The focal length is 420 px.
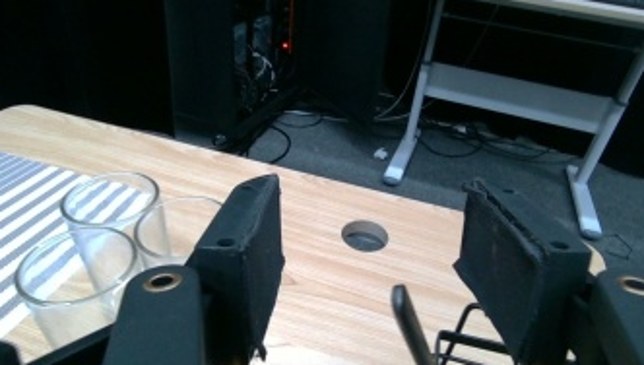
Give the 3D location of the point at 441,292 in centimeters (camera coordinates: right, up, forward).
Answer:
(11.1, -10.2, 38.4)

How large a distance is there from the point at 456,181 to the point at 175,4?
1197 millimetres

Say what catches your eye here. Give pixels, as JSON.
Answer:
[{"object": "silver utensil handle", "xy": [419, 346]}]

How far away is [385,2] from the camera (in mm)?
1463

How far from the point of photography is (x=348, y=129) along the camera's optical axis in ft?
6.514

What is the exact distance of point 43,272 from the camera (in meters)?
0.251

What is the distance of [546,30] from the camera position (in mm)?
1586

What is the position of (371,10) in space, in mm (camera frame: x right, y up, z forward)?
(181, 620, 1535)

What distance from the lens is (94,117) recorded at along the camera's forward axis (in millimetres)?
1496

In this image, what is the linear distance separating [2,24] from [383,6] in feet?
3.774

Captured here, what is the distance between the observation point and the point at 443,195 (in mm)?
1596

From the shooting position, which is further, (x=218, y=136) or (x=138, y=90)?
(x=218, y=136)

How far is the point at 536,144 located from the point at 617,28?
63.5 cm

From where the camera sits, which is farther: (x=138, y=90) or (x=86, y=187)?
(x=138, y=90)

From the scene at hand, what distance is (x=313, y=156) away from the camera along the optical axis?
5.799 feet

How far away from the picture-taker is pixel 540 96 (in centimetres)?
163.1

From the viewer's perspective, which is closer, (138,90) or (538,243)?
(538,243)

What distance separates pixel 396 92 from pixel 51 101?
1391 mm
